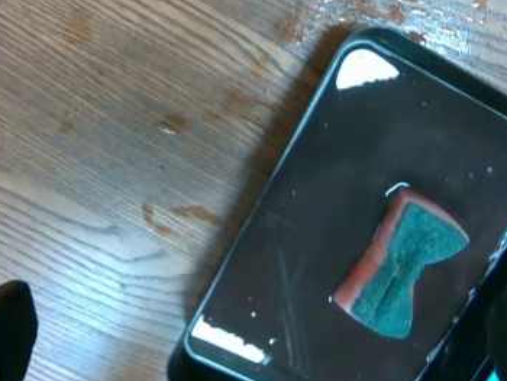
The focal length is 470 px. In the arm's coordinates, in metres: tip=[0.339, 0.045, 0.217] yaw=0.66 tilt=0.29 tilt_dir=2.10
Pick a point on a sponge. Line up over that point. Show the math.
Sponge: pixel (422, 236)
Where the gripper would land: (249, 134)
Error right in the picture ≈ 0.121 m
Error up in the picture ≈ -0.070 m
Picture right, in the arm's axes = (cos(yaw), sin(yaw)) = (cos(0.66), sin(0.66)) = (0.790, 0.613)
Picture up, in the arm's axes = (-sin(yaw), cos(yaw)) = (-0.613, 0.790)
Move = error right * picture right + error up * picture up = 0.121 * (0.790, 0.613) + (-0.070) * (-0.613, 0.790) = (0.139, 0.019) m
New position = tip + move = (0.339, 0.045) + (0.139, 0.019) = (0.478, 0.064) m
Length of the move = sqrt(0.139^2 + 0.019^2) = 0.140 m
Lined up already (within 0.02 m)? 0.140 >= 0.02, so no
